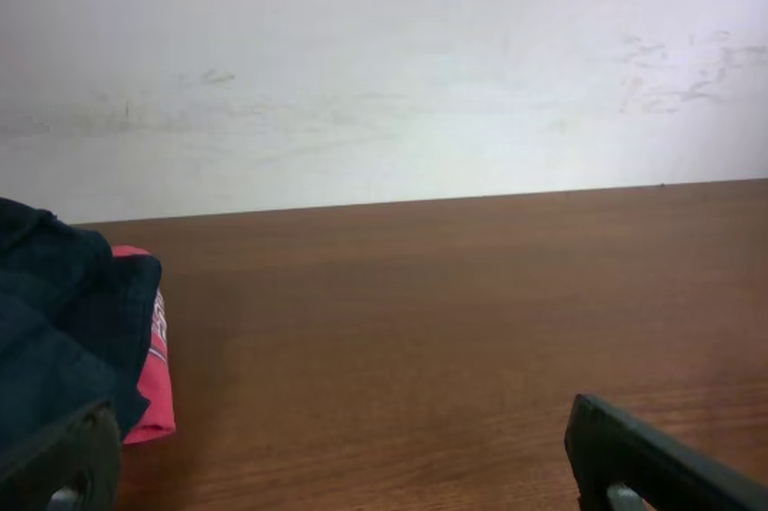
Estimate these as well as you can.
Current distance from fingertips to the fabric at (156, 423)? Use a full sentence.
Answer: The distance from the fingertips to the fabric at (156, 423) is 22.3 cm.
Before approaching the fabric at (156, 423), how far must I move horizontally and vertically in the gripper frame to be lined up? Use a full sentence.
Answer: The alignment correction needed for the fabric at (156, 423) in the tool frame is 11.4 cm left and 13.8 cm down.
